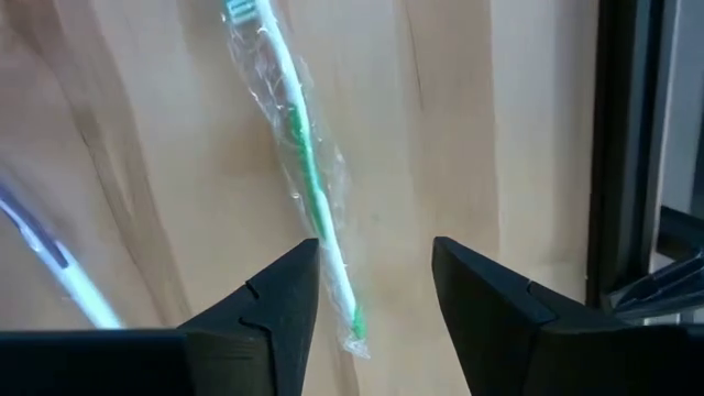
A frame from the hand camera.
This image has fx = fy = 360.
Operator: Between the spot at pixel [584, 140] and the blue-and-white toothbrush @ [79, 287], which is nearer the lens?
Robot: The blue-and-white toothbrush @ [79, 287] is closer.
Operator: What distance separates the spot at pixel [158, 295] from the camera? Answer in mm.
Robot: 173 millimetres.
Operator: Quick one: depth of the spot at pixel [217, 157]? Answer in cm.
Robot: The camera is 16.0 centimetres from the spot at pixel [217, 157].
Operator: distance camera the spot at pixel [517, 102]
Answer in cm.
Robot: 17.2 centimetres or so.
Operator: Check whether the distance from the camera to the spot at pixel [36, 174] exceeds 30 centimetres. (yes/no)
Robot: no
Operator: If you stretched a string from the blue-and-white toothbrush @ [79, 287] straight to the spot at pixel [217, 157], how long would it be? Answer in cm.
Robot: Best guess: 8.3 centimetres.
